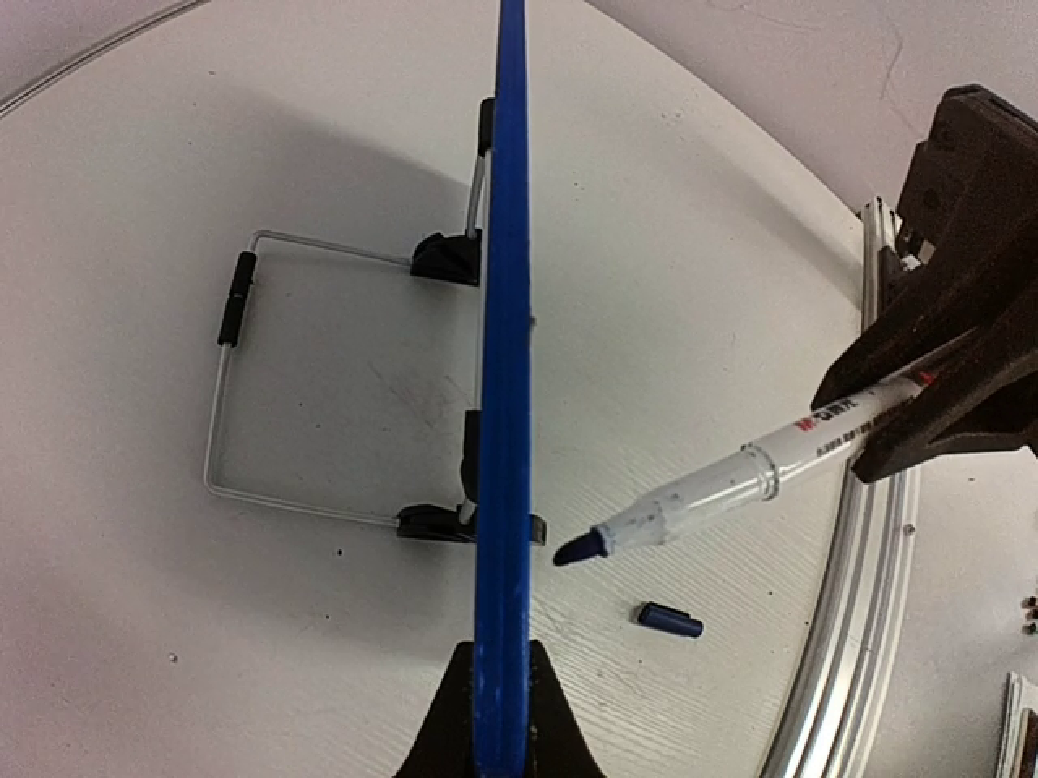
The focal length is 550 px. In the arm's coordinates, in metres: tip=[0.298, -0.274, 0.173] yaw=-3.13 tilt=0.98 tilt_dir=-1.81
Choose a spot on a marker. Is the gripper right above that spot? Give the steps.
Marker: pixel (831, 436)
Where the gripper would land: (383, 648)
Gap right in the picture ≈ 0.039 m
Gap up in the picture ≈ 0.031 m
Picture right, in the arm's axes = (cos(yaw), sin(yaw)) = (cos(-3.13), sin(-3.13)) = (-1.000, -0.012)
Picture up, in the arm's axes = (-sin(yaw), cos(yaw)) = (0.012, -1.000)
Move = gap right · picture right + gap up · picture up = 0.039 · (-1.000, -0.012) + 0.031 · (0.012, -1.000) = (-0.039, -0.031) m
Target = tip + move = (0.298, -0.274) + (-0.039, -0.031) = (0.259, -0.305) m
Length of the move = √((-0.039)² + (-0.031)²) = 0.050 m
Lined up (within 0.02 m)? 0.050 ≥ 0.02, so no
